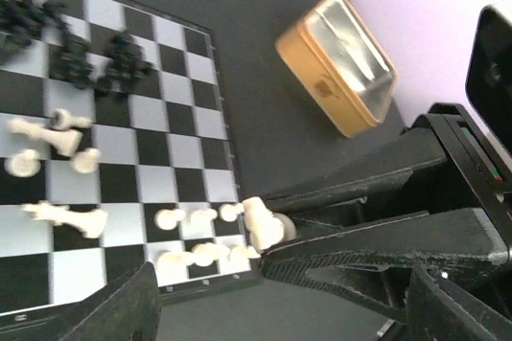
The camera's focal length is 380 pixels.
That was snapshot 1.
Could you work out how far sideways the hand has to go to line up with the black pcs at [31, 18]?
Left by 18.9 cm
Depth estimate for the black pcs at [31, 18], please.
~27.4 cm
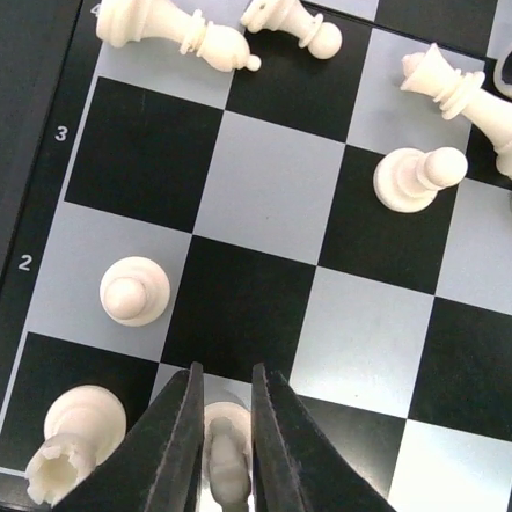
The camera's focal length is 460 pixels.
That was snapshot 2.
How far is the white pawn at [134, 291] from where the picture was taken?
~8.6 cm
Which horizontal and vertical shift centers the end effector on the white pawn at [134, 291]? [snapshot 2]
Left by 1.8 cm, up by 2.5 cm
